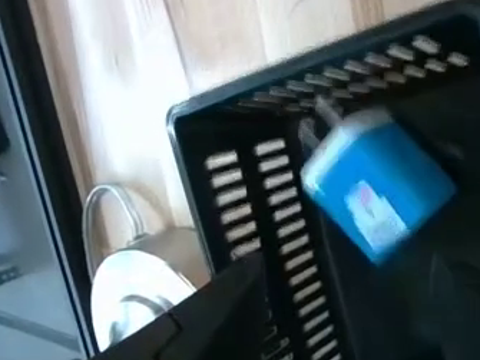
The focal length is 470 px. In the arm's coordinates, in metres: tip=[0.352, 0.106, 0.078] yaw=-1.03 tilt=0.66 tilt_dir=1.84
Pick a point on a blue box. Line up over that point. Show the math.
Blue box: pixel (378, 190)
Where the gripper would land: (456, 216)
Error right in the picture ≈ -0.013 m
Error up in the picture ≈ 0.014 m
Picture right, in the arm's axes = (cos(yaw), sin(yaw)) = (cos(-1.03), sin(-1.03)) = (0.515, -0.857)
Picture up, in the arm's axes = (-sin(yaw), cos(yaw)) = (0.857, 0.515)
Move = error right × picture right + error up × picture up = -0.013 × (0.515, -0.857) + 0.014 × (0.857, 0.515) = (0.005, 0.018) m
Goal = tip + move = (0.352, 0.106) + (0.005, 0.018) = (0.357, 0.124) m
Length of the move = √(0.005² + 0.018²) = 0.019 m
Already lined up (within 0.02 m)? 0.019 < 0.02, so yes
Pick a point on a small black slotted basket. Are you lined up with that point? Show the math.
Small black slotted basket: pixel (307, 250)
Where the gripper would land: (456, 216)
Error right in the picture ≈ -0.058 m
Error up in the picture ≈ -0.020 m
Picture right, in the arm's axes = (cos(yaw), sin(yaw)) = (cos(-1.03), sin(-1.03)) = (0.515, -0.857)
Picture up, in the arm's axes = (-sin(yaw), cos(yaw)) = (0.857, 0.515)
Move = error right × picture right + error up × picture up = -0.058 × (0.515, -0.857) + (-0.020) × (0.857, 0.515) = (-0.047, 0.039) m
Goal = tip + move = (0.352, 0.106) + (-0.047, 0.039) = (0.305, 0.145) m
Length of the move = √((-0.047)² + 0.039²) = 0.061 m
Lined up (within 0.02 m)? 0.061 ≥ 0.02, so no
